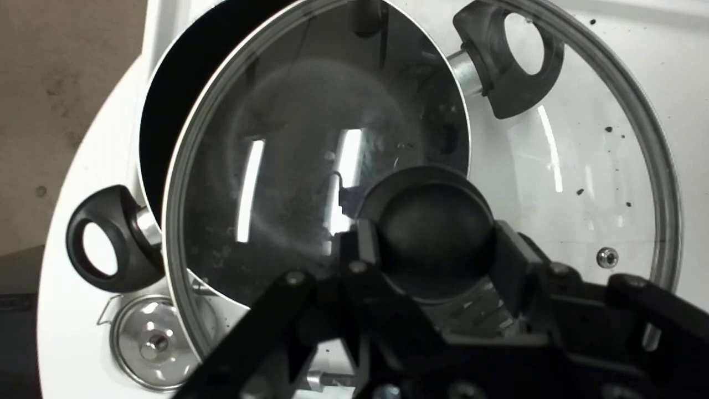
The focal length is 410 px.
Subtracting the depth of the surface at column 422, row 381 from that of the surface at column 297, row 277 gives 1.7 inches.
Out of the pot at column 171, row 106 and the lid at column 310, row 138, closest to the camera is the lid.
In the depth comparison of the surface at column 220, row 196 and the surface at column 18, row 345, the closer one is the surface at column 220, row 196.
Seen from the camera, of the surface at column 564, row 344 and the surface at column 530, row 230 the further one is the surface at column 530, row 230.
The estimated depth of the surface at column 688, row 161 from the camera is 14.7 inches.
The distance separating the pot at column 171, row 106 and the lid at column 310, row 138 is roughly 7.1 inches.
